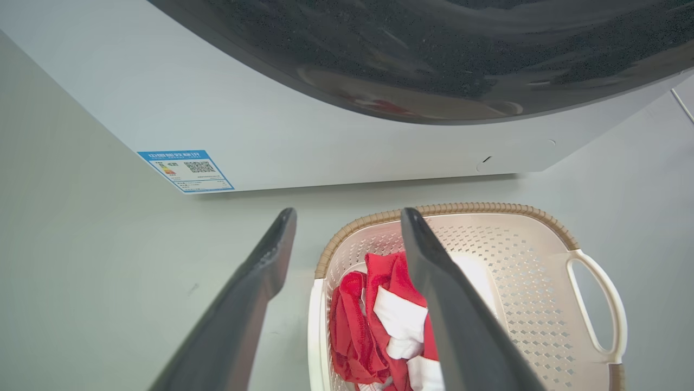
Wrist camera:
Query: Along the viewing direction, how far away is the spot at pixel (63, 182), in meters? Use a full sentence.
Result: The spot at pixel (63, 182) has a depth from the camera of 0.325 meters.
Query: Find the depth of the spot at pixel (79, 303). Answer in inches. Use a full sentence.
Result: Relative to the camera, the spot at pixel (79, 303) sits at a depth of 11.6 inches.
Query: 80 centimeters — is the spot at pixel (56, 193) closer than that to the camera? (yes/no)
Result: Yes.
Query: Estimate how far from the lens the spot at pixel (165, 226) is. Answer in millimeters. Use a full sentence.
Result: Along the camera's viewing axis, the spot at pixel (165, 226) is 343 millimeters out.
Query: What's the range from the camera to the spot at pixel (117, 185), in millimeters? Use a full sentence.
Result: The spot at pixel (117, 185) appears at a camera distance of 340 millimeters.
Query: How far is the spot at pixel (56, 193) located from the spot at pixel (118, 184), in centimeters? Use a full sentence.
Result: The segment joining the spot at pixel (56, 193) and the spot at pixel (118, 184) has a length of 7.3 centimeters.
